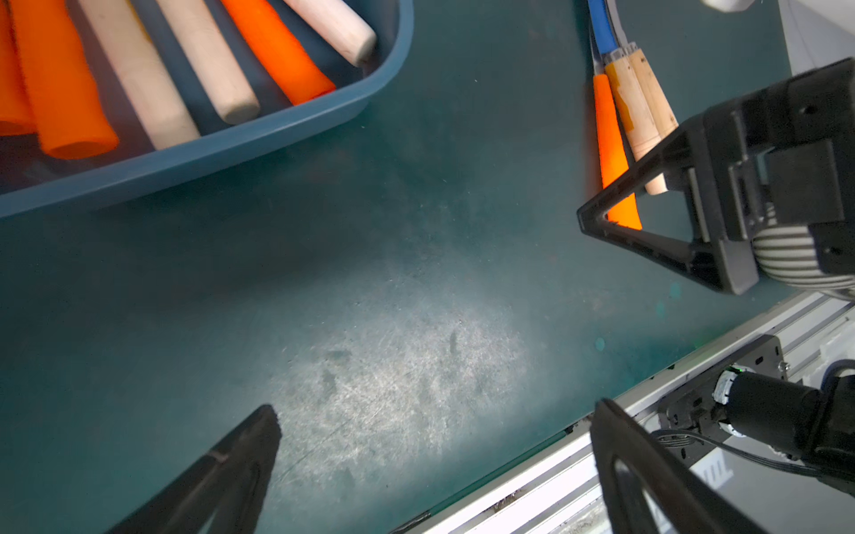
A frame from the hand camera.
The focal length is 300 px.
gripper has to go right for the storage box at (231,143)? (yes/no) no
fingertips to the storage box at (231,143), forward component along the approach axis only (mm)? 85 millimetres
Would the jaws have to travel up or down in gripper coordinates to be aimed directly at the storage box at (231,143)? up
